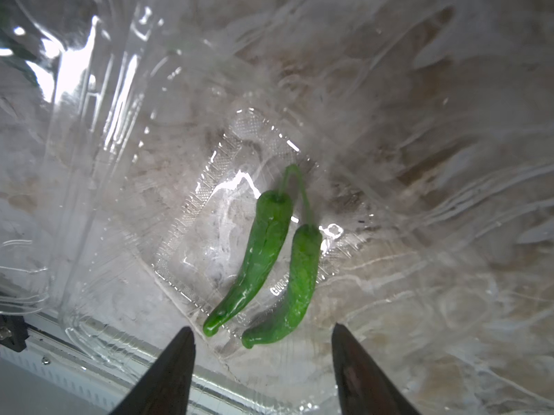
What's the camera depth reading for the point at (x=207, y=367)? Report lengths in m. Round it. Reply in plain English.
The point at (x=207, y=367) sits about 0.20 m away.
Camera distance of the point at (x=471, y=164)? Report lengths in m. Round it. Reply in plain English.
Close to 0.11 m.
Camera-to-point at (x=399, y=361) range? Report lengths in m. Round it. Reply in plain English.
About 0.16 m from the camera.
